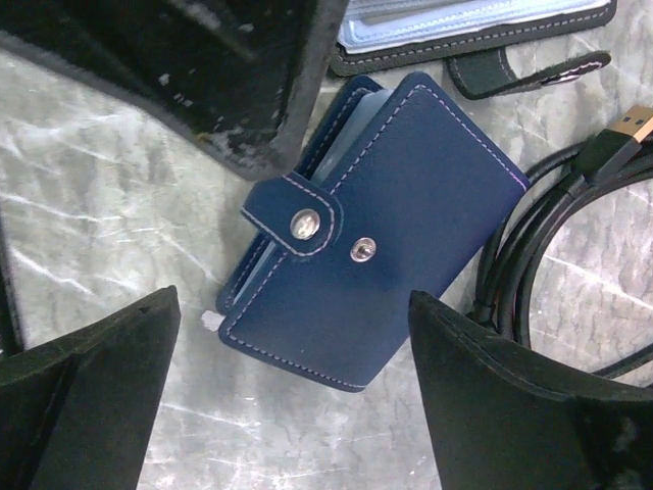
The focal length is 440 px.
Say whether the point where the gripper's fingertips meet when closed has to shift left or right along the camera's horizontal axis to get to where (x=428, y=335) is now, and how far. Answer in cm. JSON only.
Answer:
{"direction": "right", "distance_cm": 4.1}

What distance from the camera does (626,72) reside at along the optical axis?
0.17m

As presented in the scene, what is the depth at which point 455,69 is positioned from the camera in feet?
0.51

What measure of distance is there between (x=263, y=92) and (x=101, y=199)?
11.3 cm

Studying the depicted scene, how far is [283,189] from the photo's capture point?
0.13 metres

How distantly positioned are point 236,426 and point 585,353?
176 millimetres

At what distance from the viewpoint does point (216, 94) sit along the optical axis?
0.07 metres

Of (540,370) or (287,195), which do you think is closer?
(540,370)

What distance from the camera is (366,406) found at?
214 mm

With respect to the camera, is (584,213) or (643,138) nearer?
(643,138)

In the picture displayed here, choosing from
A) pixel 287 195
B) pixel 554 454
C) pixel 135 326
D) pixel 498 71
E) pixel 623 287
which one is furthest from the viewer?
pixel 623 287

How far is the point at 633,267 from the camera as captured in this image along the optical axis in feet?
0.69

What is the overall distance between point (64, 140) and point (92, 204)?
2.3cm

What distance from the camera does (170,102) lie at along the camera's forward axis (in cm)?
6.9

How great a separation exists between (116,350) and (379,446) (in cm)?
16.5

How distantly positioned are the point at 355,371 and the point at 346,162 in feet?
0.28

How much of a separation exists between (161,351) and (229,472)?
114 mm

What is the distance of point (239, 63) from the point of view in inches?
2.39

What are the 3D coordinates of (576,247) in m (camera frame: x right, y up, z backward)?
(0.111, -0.001, -0.200)

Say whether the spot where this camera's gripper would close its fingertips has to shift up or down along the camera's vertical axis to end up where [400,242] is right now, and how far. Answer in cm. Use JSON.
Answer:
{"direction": "up", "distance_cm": 1.9}

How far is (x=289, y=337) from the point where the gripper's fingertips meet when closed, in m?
0.02

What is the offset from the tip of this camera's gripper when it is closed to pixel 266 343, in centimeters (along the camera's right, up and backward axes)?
(-0.9, -1.6, -0.5)

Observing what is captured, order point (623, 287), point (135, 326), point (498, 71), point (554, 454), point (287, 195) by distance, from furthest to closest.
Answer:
point (623, 287) > point (498, 71) > point (287, 195) > point (135, 326) > point (554, 454)

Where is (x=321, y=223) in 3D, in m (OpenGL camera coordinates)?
(-0.002, 0.006, -0.128)

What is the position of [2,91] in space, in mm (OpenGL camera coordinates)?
(-103, 49, -135)

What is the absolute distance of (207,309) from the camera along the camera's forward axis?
17.8 cm

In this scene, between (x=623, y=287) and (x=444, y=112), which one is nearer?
(x=444, y=112)
